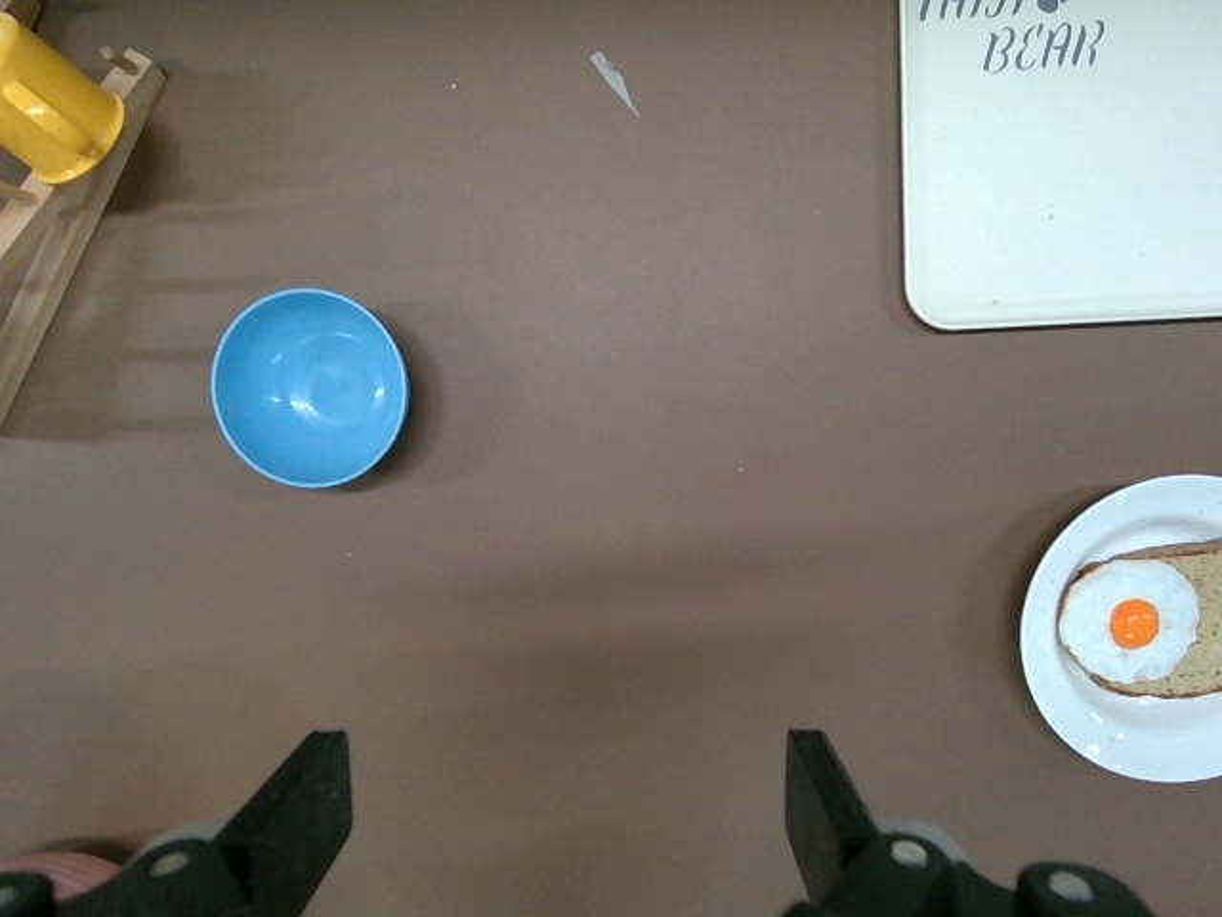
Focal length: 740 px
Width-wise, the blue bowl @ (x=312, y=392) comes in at 13.2 cm.
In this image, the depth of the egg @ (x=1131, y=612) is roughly 52.8 cm.
